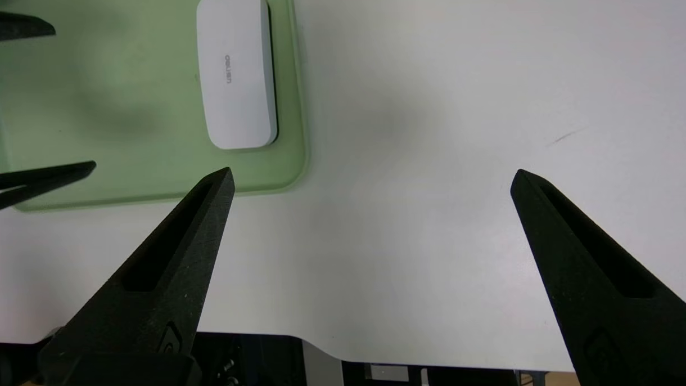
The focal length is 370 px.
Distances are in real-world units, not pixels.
1. How far do you reckon pixel [606, 181] is from pixel [573, 175]?
2 centimeters
2. Which one is closer up, pixel [40, 254] or pixel [573, 175]?
pixel [573, 175]
3. Pixel [9, 238] is how far from the camera?
44 centimeters
